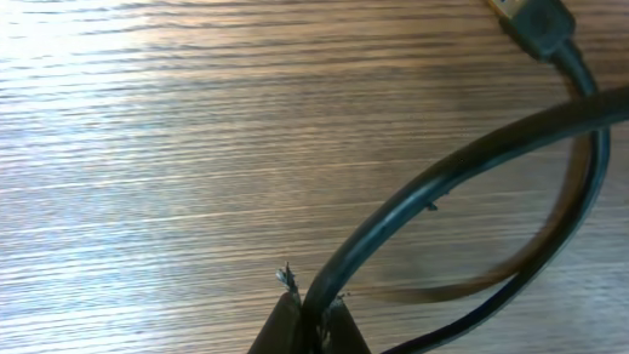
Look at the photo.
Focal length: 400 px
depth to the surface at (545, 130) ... 8 centimetres
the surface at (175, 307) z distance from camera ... 15 centimetres
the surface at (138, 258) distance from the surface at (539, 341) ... 17 centimetres
